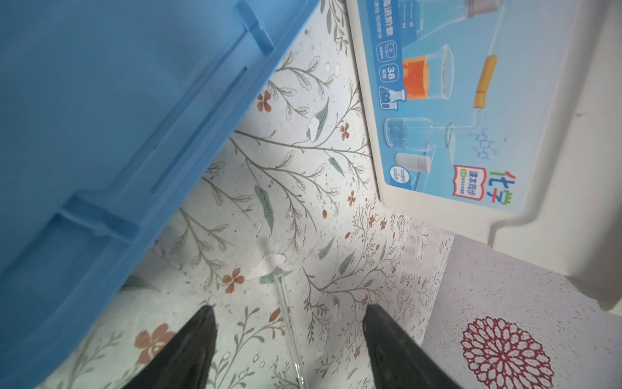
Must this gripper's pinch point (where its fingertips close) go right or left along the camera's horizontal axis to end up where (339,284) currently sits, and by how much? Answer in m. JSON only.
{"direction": "right", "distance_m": 0.050}

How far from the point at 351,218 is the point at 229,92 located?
0.531 ft

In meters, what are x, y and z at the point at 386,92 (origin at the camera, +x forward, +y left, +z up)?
(0.168, -0.073, 0.072)

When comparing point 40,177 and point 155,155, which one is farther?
point 155,155

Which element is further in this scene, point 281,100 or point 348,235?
point 348,235

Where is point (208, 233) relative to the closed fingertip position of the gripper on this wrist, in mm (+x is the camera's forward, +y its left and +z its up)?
(25, 45, 30)

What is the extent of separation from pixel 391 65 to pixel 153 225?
17.2 cm

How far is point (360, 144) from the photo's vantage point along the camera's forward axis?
21.0 cm

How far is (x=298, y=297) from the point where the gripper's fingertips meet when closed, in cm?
9.6

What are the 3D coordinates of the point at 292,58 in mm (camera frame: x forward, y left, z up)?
(137, 0, 79)

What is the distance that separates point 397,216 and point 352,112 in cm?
18.0

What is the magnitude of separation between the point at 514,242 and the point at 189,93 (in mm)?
239

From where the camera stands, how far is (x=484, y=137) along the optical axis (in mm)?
140

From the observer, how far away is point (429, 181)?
7.39 inches

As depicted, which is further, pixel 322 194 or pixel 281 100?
pixel 322 194

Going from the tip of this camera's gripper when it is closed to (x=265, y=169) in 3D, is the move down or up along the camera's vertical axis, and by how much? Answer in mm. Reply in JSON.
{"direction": "up", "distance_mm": 64}

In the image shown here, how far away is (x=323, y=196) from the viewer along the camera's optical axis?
183 millimetres

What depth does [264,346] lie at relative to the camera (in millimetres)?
166

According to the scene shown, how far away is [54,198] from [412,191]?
235mm

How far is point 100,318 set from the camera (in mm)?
93

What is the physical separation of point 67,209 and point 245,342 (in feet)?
0.421

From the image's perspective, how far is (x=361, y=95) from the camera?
0.646ft

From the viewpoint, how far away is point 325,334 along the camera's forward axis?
0.227 meters

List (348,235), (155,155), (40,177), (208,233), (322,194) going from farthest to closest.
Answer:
1. (348,235)
2. (322,194)
3. (208,233)
4. (155,155)
5. (40,177)

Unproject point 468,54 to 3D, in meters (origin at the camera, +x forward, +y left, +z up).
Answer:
(0.123, -0.100, 0.073)

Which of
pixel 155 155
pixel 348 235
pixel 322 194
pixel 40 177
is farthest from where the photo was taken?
pixel 348 235

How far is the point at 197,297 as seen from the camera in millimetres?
121
